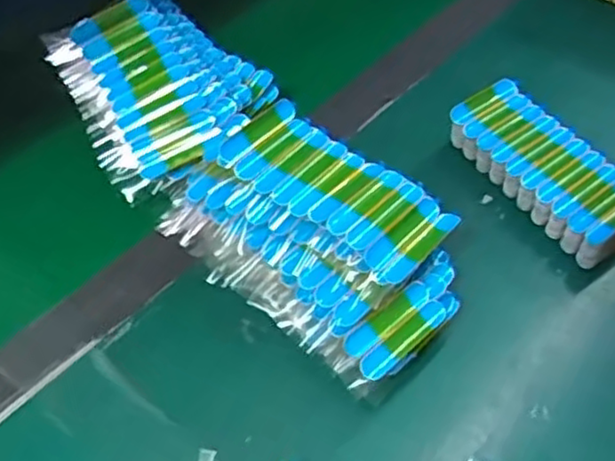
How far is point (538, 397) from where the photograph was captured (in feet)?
1.360

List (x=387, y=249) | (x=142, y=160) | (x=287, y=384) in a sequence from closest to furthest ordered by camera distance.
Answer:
(x=387, y=249) < (x=287, y=384) < (x=142, y=160)

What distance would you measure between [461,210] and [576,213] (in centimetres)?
8.7

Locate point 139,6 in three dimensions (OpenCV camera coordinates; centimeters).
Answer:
(-12.8, -17.5, 54.5)

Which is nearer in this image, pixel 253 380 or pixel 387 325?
pixel 387 325

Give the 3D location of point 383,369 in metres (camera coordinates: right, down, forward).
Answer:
(0.045, 0.080, 0.396)

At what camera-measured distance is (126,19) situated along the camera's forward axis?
0.548 meters

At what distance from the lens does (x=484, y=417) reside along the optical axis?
16.17 inches

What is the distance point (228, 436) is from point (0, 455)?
0.129m

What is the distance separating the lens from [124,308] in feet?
1.540

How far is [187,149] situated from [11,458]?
21.8cm

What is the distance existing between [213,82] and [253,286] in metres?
0.172

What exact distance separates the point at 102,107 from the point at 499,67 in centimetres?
32.8

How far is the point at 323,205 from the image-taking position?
40.8 cm

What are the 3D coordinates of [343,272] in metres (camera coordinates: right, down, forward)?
(0.022, 0.024, 0.393)

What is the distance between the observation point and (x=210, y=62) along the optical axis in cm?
53.3

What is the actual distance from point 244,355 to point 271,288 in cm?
5.5

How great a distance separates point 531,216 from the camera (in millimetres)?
487

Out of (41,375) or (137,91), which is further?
(137,91)

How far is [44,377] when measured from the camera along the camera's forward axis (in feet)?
1.477

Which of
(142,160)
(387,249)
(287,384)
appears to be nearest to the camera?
(387,249)

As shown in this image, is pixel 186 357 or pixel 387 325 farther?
pixel 186 357

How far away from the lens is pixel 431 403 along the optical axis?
41.9 cm
